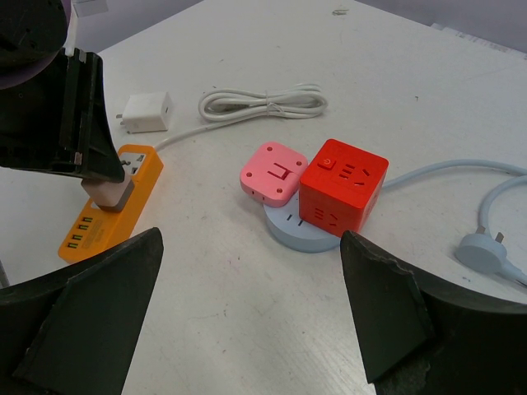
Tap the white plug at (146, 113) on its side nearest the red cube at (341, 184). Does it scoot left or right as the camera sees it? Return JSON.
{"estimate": "left"}
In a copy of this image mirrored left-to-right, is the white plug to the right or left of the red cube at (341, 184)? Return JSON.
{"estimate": "right"}
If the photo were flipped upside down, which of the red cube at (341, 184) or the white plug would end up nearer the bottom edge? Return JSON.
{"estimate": "the white plug"}
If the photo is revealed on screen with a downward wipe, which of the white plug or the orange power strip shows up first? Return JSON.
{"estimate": "the white plug"}
